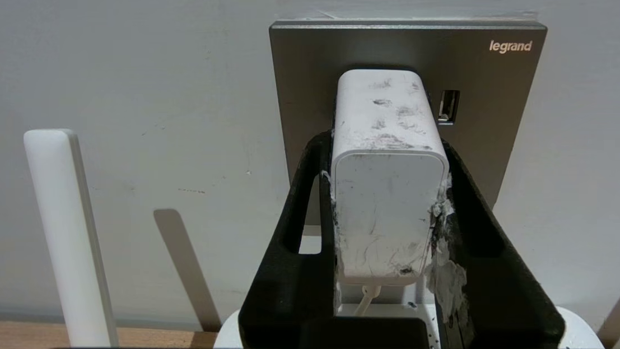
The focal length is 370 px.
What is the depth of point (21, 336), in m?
0.222
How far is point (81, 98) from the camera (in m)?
0.144
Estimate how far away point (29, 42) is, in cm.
13.3
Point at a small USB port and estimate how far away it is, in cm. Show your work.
Pixel: (449, 96)
Edge pixels: (445, 124), (451, 90)
Size in the image = sqrt((451 - 445)^2 + (124 - 90)^2) = 35 px
Actual size ≈ 1.3 cm
Distance from the camera = focal length * actual size / size in the image = 370 * 1.3 / 35 = 13.7 cm
